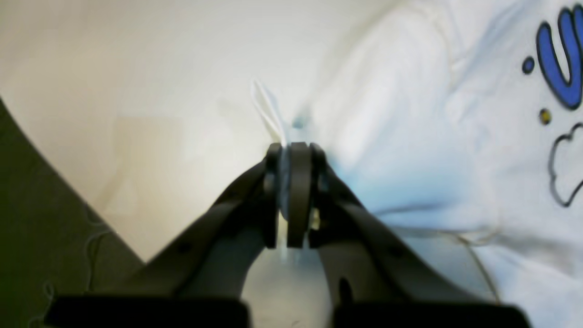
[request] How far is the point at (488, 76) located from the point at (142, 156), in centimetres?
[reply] I'd say 23.5 centimetres.
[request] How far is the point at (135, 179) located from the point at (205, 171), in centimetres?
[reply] I'd say 5.1 centimetres.
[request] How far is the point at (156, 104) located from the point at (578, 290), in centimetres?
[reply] I'd say 30.1 centimetres.
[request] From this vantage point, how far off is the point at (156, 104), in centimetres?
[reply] Estimated at 17.5 centimetres.
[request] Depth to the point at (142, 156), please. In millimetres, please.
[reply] The point at (142, 156) sits about 175 millimetres away.
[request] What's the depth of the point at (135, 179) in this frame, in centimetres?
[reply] Approximately 17.5 centimetres.
